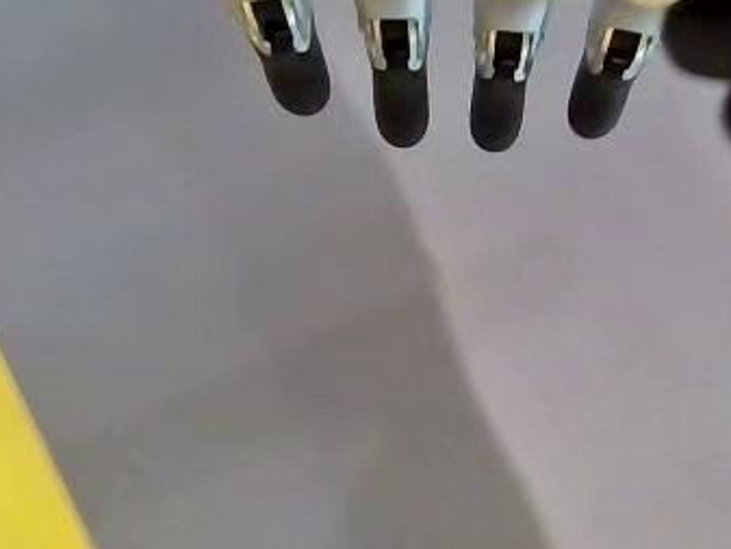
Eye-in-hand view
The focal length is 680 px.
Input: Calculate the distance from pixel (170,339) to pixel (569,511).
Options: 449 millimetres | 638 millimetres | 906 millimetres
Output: 449 millimetres
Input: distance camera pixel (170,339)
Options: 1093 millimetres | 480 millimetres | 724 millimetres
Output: 724 millimetres
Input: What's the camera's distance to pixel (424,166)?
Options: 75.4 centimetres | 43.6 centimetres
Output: 75.4 centimetres
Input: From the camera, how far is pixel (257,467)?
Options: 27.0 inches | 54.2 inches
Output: 27.0 inches
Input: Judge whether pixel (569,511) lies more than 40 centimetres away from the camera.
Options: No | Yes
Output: Yes
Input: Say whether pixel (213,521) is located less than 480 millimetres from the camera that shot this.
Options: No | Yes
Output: No
